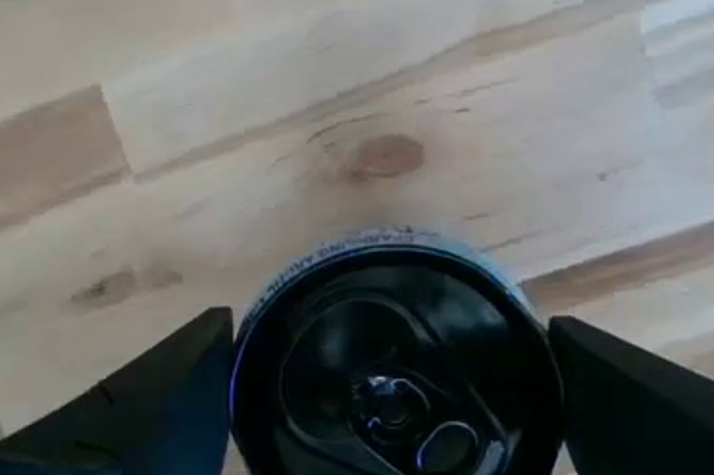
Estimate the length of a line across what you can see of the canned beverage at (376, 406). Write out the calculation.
Actual size ≈ 5.1 cm
Endpoints: (242, 455), (547, 346)
Size in the image = √((547 − 242)² + (455 − 346)²) = 324 px
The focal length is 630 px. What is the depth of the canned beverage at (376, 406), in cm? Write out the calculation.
Depth = focal length × actual size ÷ size in the image = 630 × 5.1 ÷ 324 = 9.9 cm
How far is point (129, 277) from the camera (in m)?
0.26
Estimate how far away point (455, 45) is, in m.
0.24
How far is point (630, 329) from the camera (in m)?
0.26
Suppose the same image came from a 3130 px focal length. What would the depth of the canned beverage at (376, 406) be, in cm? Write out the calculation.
Depth = focal length × actual size ÷ size in the image = 3130 × 5.1 ÷ 324 = 49.3 cm
